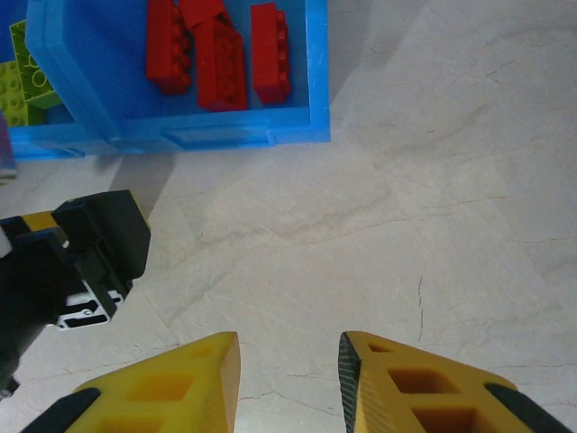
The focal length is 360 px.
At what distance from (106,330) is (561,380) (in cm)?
33.5

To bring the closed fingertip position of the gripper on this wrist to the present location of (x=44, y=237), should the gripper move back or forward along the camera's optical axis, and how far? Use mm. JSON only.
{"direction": "forward", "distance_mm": 79}

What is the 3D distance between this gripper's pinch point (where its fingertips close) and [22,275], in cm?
15.8

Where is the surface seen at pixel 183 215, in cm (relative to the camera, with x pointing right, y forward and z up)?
(-8.1, 28.6, 0.2)

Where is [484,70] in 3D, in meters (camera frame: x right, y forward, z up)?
(0.151, 0.264, 0.111)

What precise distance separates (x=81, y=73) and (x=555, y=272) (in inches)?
13.14

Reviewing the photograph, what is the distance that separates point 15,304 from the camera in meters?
0.17

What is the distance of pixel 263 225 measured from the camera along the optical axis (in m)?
0.28

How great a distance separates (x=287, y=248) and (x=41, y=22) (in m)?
0.20

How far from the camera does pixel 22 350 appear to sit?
6.72 inches

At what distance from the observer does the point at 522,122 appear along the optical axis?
257 mm

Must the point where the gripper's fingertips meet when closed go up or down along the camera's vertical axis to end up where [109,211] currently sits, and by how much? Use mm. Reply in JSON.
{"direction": "up", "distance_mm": 39}

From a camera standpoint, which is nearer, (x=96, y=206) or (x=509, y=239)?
(x=96, y=206)

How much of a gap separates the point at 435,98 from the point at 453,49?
4.2 centimetres

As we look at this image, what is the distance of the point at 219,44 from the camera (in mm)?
267

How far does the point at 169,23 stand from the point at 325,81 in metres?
0.15

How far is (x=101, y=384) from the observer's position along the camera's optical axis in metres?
0.07

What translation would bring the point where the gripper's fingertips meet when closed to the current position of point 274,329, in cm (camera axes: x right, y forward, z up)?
(-0.9, 17.4, -4.9)

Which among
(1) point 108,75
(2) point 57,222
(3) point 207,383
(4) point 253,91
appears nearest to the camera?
(3) point 207,383

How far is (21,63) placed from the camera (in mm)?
279

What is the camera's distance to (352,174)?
270 millimetres

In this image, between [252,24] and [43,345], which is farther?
[43,345]

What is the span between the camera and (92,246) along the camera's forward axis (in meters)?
0.20

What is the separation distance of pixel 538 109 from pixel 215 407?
298 mm

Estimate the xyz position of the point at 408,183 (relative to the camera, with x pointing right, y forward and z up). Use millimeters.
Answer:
(93, 264, 25)

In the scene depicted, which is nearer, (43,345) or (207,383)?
(207,383)

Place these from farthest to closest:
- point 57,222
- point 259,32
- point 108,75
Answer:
point 259,32
point 108,75
point 57,222
